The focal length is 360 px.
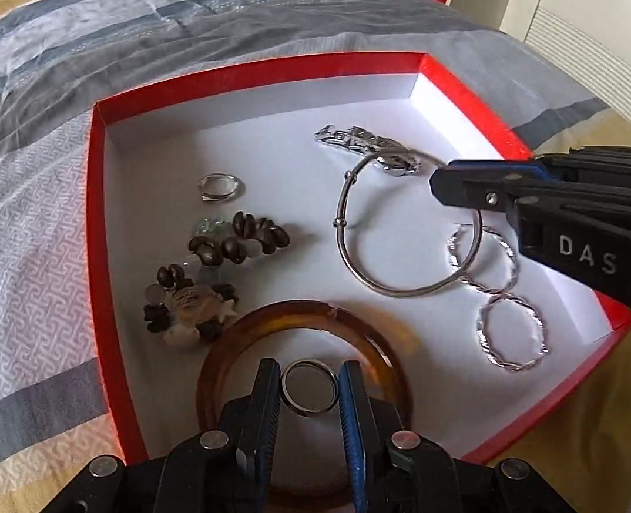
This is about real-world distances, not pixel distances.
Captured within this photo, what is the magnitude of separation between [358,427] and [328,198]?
0.118 metres

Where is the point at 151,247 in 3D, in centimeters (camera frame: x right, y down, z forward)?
(-7.2, -0.5, 14.8)

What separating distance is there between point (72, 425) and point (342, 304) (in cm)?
11.8

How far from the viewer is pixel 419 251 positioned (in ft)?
0.544

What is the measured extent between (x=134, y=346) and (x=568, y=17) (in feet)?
4.225

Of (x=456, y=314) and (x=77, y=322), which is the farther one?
(x=456, y=314)

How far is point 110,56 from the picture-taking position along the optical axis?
273 mm

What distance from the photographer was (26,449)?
8.9 centimetres

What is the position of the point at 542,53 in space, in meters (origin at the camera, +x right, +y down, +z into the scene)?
(0.734, -0.671, 0.868)

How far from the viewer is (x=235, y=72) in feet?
0.576

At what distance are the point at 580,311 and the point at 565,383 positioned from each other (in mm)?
61

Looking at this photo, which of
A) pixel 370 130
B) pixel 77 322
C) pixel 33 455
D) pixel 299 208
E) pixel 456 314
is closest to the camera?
pixel 33 455

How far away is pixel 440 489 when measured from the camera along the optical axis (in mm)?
58

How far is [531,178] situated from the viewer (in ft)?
0.389

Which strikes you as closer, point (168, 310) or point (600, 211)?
point (600, 211)

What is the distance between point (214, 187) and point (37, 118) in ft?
0.618

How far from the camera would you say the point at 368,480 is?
0.219 ft

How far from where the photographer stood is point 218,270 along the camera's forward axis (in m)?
0.139

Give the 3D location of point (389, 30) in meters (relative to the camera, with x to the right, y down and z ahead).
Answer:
(0.083, -0.253, 0.342)

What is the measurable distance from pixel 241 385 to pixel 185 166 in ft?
0.381

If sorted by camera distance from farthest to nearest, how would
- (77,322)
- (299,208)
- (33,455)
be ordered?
(299,208), (77,322), (33,455)

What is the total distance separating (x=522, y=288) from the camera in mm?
163

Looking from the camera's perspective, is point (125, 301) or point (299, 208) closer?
point (125, 301)
